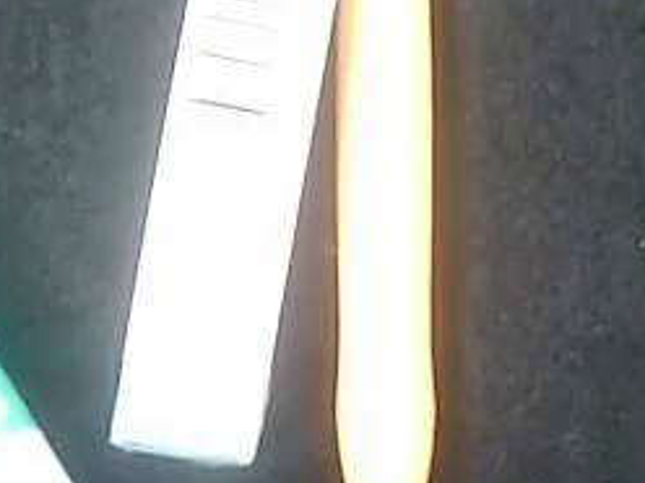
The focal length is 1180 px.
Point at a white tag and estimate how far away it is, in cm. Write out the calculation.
Pixel: (222, 216)
Endpoints: (157, 170), (301, 195)
Apparent size = √((301 - 157)² + (195 - 170)²) = 146 px
Physical size ≈ 1.8 cm
Depth = focal length · physical size / apparent size = 1180 · 1.8 / 146 = 14.5 cm
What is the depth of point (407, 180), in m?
0.14
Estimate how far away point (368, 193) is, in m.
0.14
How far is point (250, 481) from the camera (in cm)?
14.8
